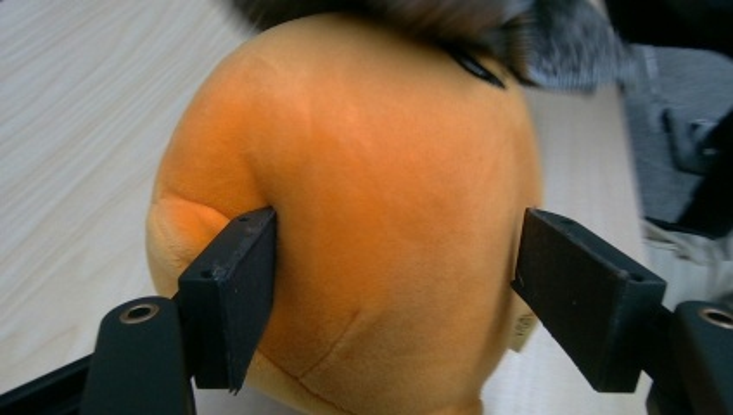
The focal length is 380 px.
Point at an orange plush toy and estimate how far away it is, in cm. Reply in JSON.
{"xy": [372, 156], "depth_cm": 8.2}
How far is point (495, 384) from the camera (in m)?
0.14
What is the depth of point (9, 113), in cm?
23.3
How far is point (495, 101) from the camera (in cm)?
9.3
